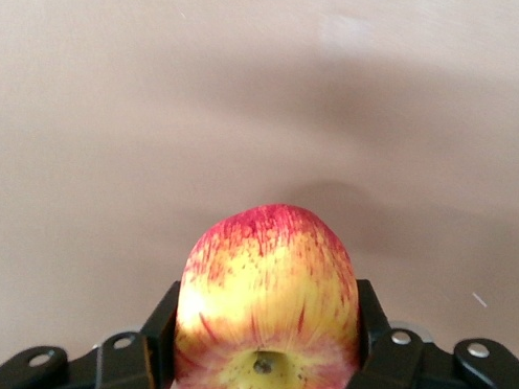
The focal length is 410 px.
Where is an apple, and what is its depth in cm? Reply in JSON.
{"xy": [268, 307], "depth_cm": 12.0}
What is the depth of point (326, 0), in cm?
19.7
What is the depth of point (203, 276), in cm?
13.0
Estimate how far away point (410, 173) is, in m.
0.21
